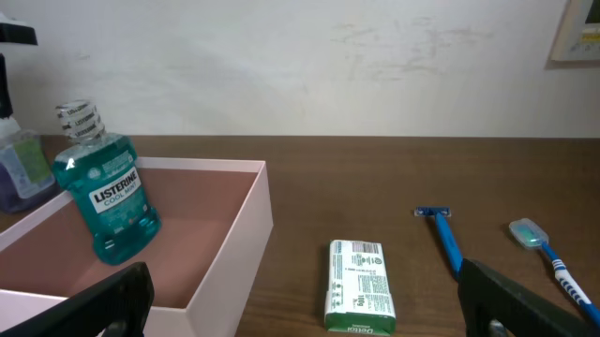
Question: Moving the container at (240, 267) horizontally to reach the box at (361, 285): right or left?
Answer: right

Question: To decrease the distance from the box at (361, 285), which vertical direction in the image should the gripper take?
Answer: down

